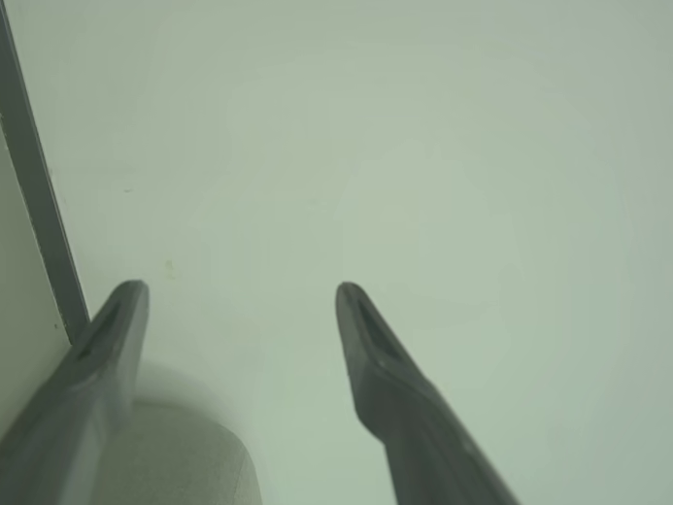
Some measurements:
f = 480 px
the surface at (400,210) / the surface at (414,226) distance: 3 cm
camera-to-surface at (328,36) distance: 53 cm
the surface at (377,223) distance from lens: 63 cm
